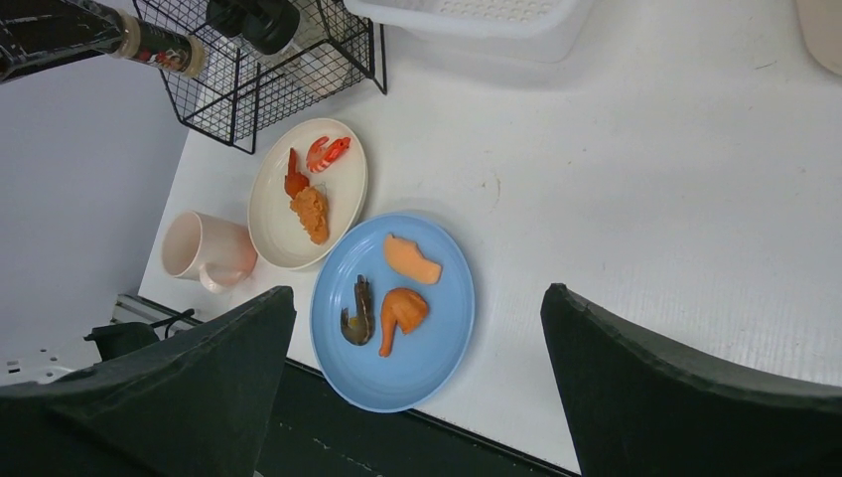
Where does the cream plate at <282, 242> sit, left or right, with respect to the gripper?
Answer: From what I can see, left.
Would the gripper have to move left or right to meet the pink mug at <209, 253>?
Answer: Left!
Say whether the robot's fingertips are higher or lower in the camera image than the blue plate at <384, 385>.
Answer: The robot's fingertips are higher in the camera image.
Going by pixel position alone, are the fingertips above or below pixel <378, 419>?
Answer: The fingertips appear above pixel <378, 419> in the picture.
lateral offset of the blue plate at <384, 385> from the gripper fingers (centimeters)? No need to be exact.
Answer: Should be 4 centimeters to the left.
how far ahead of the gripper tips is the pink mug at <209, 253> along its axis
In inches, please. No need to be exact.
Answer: Roughly 9 inches ahead of the tips.
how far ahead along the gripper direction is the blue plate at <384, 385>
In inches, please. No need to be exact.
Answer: 3 inches along the approach axis.
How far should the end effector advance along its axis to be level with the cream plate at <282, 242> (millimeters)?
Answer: It's 275 millimeters.
